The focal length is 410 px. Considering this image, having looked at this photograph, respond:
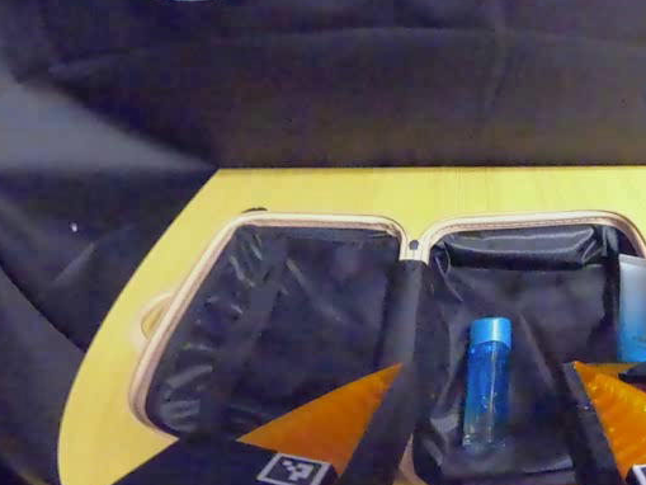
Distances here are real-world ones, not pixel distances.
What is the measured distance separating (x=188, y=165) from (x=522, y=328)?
22.33 inches

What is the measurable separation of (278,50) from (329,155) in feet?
0.605

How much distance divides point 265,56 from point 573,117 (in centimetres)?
39.0

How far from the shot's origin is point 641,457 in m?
0.067

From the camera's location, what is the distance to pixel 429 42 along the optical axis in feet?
1.233

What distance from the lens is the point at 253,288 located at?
0.455 meters

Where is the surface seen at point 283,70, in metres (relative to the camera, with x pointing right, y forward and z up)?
(-0.062, 0.453, 0.225)

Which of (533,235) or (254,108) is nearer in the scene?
(533,235)

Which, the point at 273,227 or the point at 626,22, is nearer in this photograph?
the point at 626,22

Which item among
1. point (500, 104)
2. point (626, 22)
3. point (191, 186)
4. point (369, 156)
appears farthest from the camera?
point (191, 186)

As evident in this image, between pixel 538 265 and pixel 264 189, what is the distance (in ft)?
1.395

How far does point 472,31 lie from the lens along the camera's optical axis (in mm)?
350

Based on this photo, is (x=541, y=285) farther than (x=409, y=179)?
No

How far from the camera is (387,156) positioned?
534 millimetres

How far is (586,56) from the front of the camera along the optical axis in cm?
32.9

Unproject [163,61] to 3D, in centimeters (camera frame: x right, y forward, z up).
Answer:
(-24.1, 47.3, 24.8)

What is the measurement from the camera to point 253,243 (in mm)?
489

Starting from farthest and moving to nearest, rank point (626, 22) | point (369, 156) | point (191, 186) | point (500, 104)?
point (191, 186) > point (369, 156) > point (500, 104) > point (626, 22)

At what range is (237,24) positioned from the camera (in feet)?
1.344

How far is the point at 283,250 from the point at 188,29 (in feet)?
1.063

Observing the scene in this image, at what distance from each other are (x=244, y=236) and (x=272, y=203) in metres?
0.143

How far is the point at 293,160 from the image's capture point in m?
0.581

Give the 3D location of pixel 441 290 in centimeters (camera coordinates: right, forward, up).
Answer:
(11.7, 40.0, -5.6)
